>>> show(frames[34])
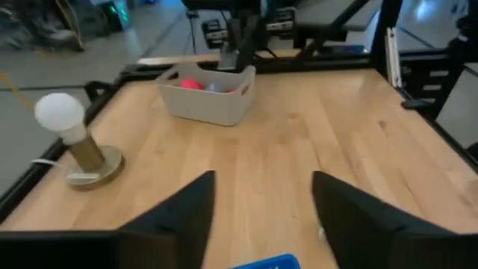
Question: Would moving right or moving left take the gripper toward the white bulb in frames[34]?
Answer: left

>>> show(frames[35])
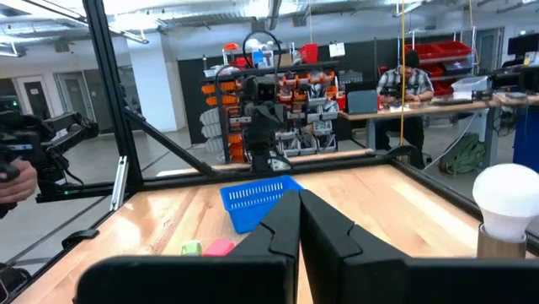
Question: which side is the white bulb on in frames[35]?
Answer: right

